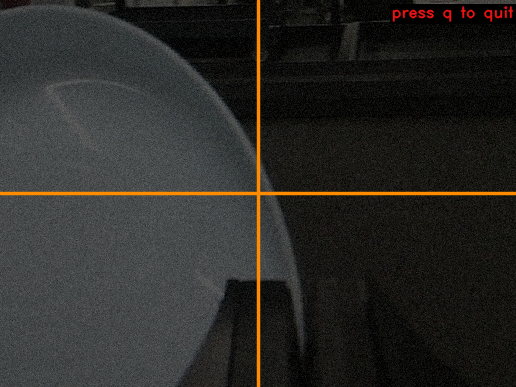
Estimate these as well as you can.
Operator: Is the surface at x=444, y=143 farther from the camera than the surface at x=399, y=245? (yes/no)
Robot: yes
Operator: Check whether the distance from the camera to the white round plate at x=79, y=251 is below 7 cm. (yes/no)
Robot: no
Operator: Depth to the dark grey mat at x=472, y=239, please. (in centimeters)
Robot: The dark grey mat at x=472, y=239 sits about 73.0 cm away.
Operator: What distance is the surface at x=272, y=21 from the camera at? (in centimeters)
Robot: 171.7 cm, roughly.
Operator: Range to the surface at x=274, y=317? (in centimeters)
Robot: It's roughly 9.7 cm from the lens.
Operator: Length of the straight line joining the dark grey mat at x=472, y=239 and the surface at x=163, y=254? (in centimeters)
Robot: Around 64.1 cm.
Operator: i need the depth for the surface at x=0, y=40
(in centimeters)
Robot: I'd estimate 18.3 cm.
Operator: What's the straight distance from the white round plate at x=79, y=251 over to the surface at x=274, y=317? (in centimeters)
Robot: 9.5 cm or so.
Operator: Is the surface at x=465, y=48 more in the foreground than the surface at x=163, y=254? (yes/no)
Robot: no
